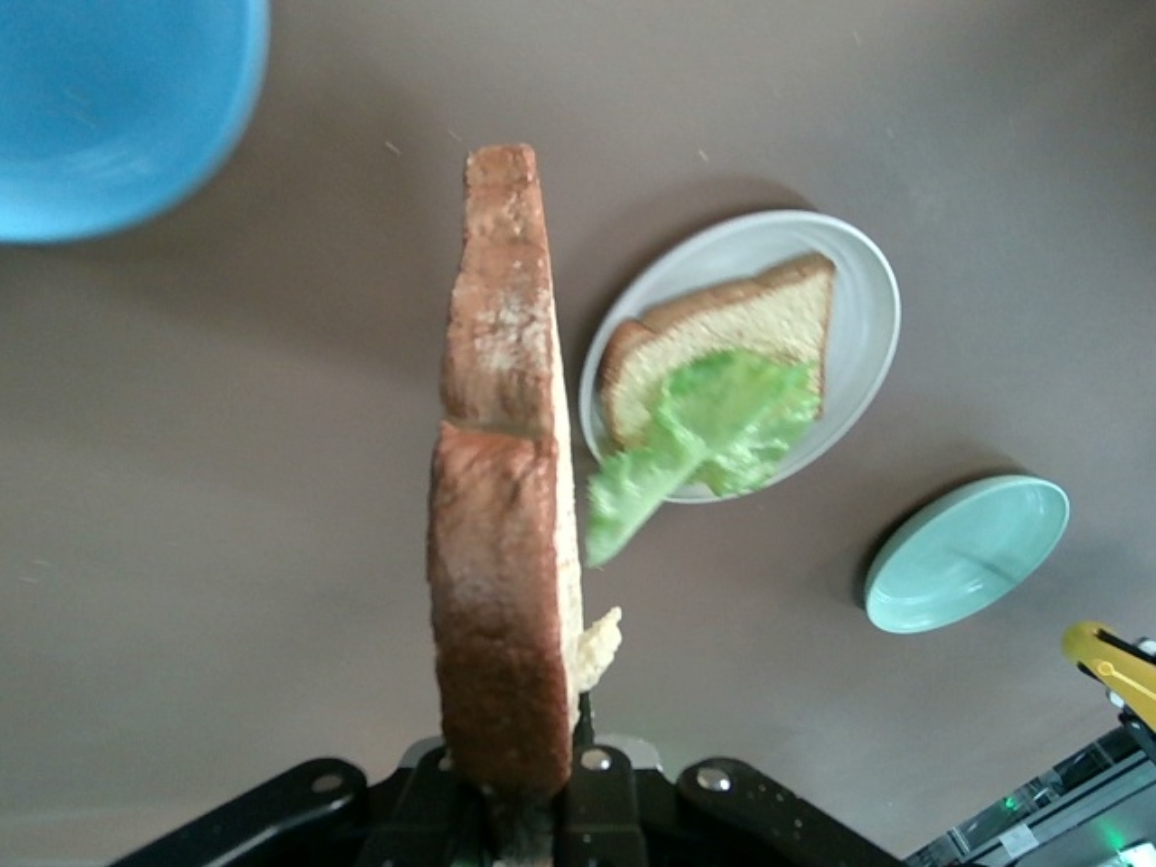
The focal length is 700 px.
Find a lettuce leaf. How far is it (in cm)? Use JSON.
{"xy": [732, 410], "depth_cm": 40.6}
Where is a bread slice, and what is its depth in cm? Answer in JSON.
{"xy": [772, 315], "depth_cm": 38.9}
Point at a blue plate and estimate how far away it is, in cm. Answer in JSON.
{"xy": [969, 546], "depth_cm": 65.4}
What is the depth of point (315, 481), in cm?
40.2
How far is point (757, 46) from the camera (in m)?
0.316
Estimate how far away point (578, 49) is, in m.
0.297
